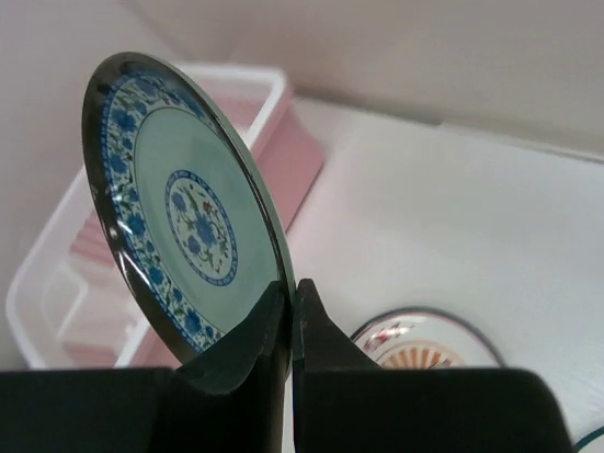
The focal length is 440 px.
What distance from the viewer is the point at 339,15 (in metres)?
0.45

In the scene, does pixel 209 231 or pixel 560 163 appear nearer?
pixel 209 231

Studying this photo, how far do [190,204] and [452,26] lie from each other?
299 millimetres

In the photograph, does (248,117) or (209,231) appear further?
(248,117)

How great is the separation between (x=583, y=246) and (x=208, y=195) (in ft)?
1.18

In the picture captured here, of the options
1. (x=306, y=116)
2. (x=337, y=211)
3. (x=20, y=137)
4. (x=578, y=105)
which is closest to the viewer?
(x=578, y=105)

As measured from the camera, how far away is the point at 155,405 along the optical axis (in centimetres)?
3.2

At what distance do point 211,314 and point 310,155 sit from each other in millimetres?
385

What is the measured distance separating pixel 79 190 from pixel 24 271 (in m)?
0.14

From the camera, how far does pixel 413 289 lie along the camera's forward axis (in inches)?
17.80

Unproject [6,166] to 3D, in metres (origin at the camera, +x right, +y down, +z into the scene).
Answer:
(-0.473, -0.096, 0.695)

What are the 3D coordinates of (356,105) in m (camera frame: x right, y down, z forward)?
(0.078, -0.170, 0.614)

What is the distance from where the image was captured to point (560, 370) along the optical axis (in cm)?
35.4

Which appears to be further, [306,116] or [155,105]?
[306,116]

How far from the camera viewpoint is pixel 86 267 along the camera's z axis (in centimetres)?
66.5

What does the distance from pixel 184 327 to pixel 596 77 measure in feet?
1.15

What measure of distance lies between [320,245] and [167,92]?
1.280 ft

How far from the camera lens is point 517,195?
43.5cm

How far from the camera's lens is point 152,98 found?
0.569 ft

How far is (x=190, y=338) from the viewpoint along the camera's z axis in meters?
0.21

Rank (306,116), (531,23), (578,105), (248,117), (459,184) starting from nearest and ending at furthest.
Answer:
(531,23) < (578,105) < (459,184) < (248,117) < (306,116)

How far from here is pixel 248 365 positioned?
7.8cm

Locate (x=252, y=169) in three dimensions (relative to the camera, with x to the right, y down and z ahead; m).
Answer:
(-0.015, -0.017, 0.129)
